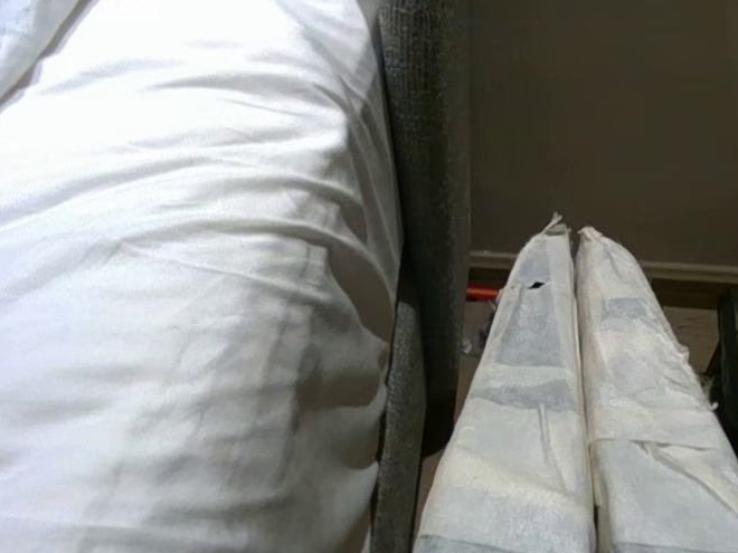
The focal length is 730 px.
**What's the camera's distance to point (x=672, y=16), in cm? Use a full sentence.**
From where the picture was taken, point (x=672, y=16) is about 69.9cm away.

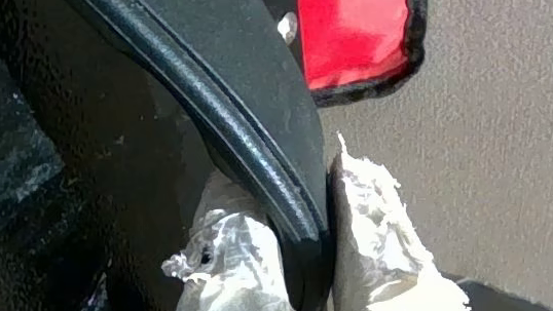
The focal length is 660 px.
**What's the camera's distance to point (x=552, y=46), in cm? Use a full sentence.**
From where the picture was taken, point (x=552, y=46) is about 31.3cm away.

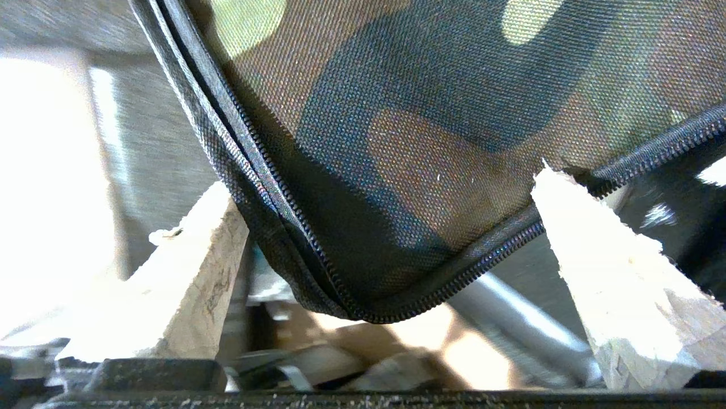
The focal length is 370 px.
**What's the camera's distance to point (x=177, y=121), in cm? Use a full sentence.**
From where the picture was taken, point (x=177, y=121) is about 57.6cm away.

